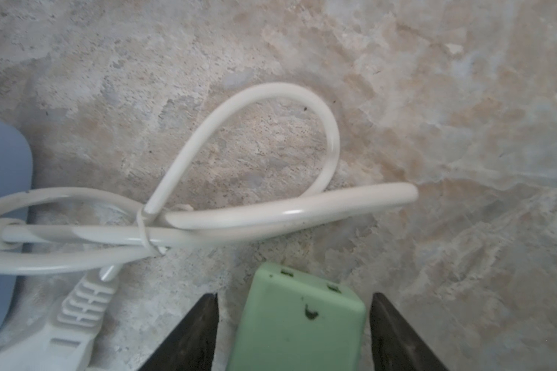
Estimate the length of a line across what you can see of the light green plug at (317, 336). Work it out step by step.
Physical size ~ 3.9 cm
Endpoints: (242, 314), (360, 349)
Size in pixels = sqrt((360 - 242)**2 + (349 - 314)**2) = 123 px
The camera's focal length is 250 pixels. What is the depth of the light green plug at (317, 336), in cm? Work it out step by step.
Distance from the camera = focal length * physical size / size in pixels = 250 * 3.9 / 123 = 7.9 cm
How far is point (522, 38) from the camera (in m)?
0.124
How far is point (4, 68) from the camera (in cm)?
12.8
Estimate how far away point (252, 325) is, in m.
0.081
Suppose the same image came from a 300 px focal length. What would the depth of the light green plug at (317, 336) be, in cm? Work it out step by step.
Distance from the camera = focal length * physical size / size in pixels = 300 * 3.9 / 123 = 9.5 cm
